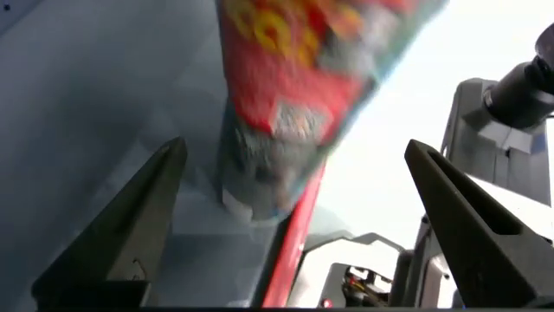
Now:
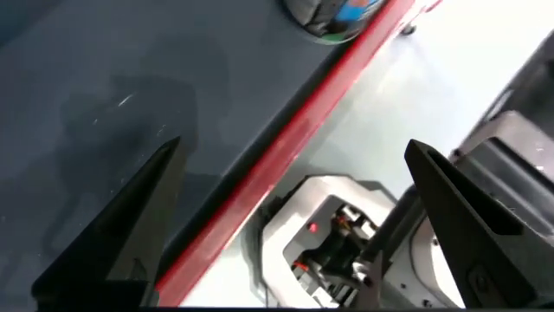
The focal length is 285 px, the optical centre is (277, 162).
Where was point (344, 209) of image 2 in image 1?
[351, 270]
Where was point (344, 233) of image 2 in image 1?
[360, 296]
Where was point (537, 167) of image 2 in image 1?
hidden
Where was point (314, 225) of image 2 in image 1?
[328, 301]
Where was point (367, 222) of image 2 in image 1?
[377, 276]
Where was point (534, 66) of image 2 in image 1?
[454, 121]
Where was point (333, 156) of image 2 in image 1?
[323, 218]
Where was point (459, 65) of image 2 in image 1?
[401, 97]
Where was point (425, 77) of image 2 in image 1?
[377, 117]
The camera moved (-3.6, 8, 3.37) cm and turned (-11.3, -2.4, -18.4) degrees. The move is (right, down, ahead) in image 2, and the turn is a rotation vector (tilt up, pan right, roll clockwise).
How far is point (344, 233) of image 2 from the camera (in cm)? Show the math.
Same point in image 1: (360, 296)
Lens distortion: small
Without the rotation = (360, 296) rotated by (11.3, 2.4, 18.4) degrees = (331, 254)
Parallax in y = 254 - 233 = 21 px
Pixels from centre = 254 - 162 = 92 px
Depth = (focal length * move down - pixels from centre * move ahead) / parallax = (285 * 8 - 92 * 3.37) / 21 = (2280 - 310.04) / 21 = 1969.96 / 21 = 93.8 cm
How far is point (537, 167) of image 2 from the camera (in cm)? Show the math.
Same point in image 1: hidden, so can't triangulate
Depth by eye ~ 34.6 cm
